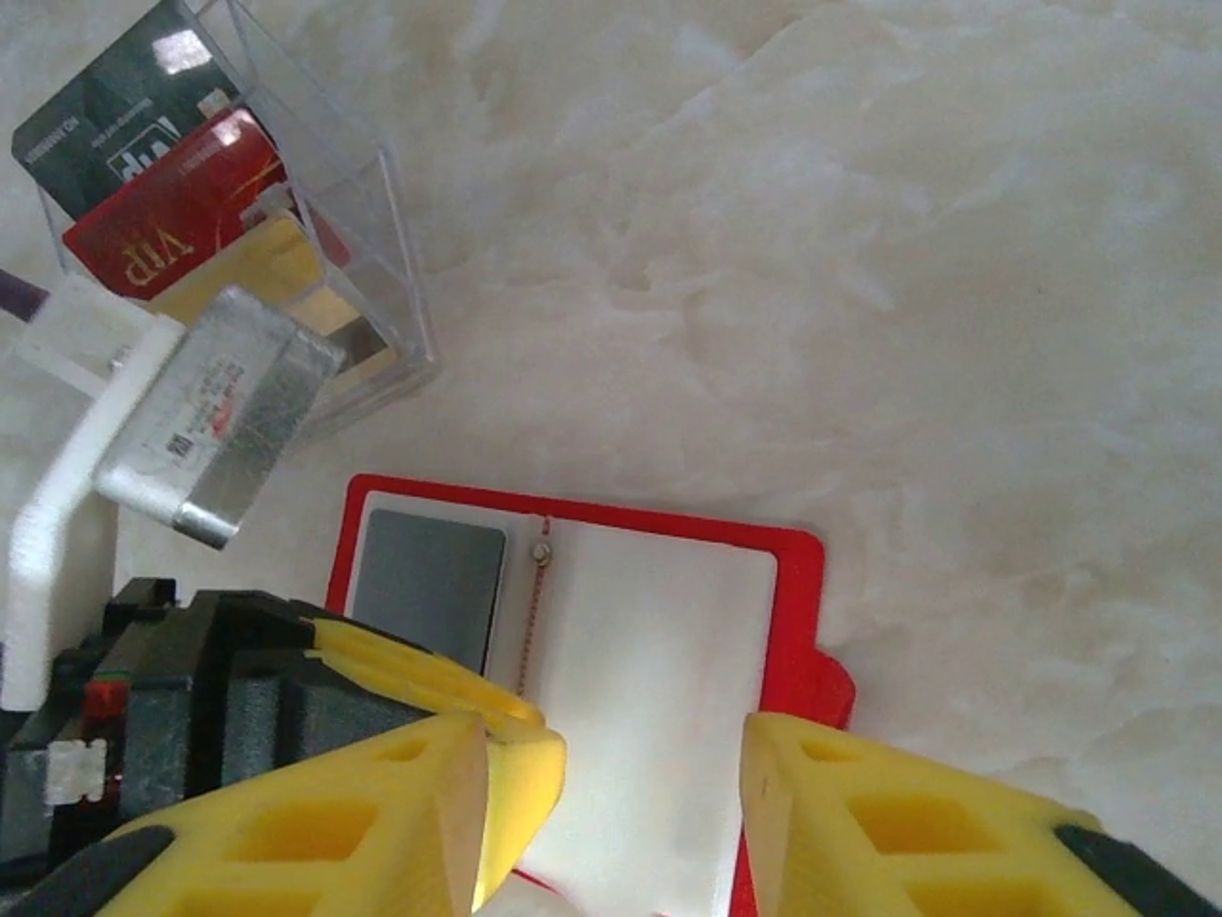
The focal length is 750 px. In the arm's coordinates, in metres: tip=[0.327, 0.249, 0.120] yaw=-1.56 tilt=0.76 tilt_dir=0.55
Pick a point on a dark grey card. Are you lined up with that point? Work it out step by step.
Dark grey card: pixel (430, 572)
Spot straight below the gripper: (799, 677)
Error right in the picture ≈ -0.109 m
Error up in the picture ≈ 0.028 m
Picture right, in the arm's axes = (cos(yaw), sin(yaw)) = (cos(-1.56), sin(-1.56)) = (0.011, -1.000)
Picture up, in the arm's axes = (-sin(yaw), cos(yaw)) = (1.000, 0.011)
Move = error right · picture right + error up · picture up = -0.109 · (0.011, -1.000) + 0.028 · (1.000, 0.011) = (0.027, 0.109) m
Goal = tip + move = (0.327, 0.249) + (0.027, 0.109) = (0.354, 0.358) m
Distance to move = √(0.027² + 0.109²) = 0.112 m
Lined up (within 0.02 m)? 0.112 ≥ 0.02, so no
